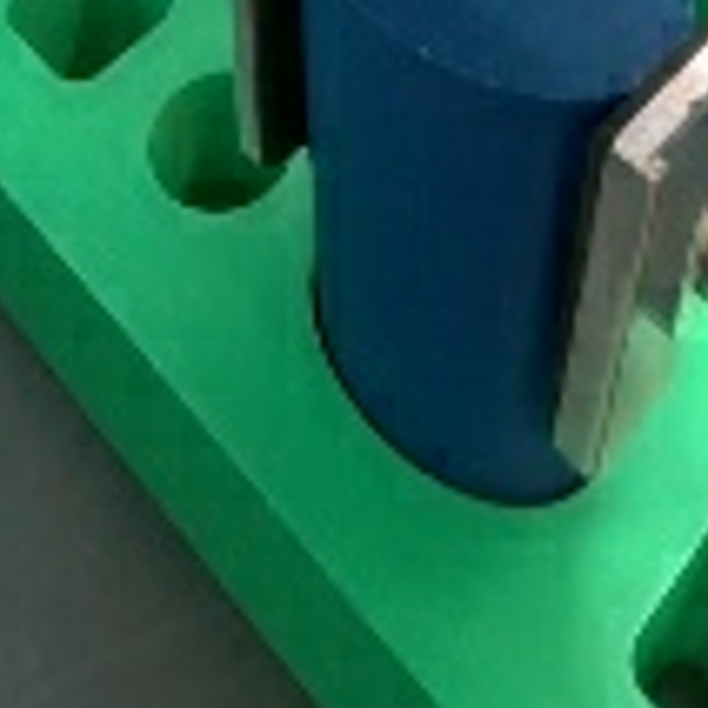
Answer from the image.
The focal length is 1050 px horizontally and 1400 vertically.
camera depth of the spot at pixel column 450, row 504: 0.155 metres.
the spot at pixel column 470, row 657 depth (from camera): 0.145 metres.
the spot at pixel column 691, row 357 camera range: 0.166 metres.
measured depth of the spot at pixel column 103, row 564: 0.206 metres.
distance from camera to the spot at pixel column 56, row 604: 0.203 metres.
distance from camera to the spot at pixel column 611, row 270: 0.117 metres.
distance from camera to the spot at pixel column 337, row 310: 0.152 metres.
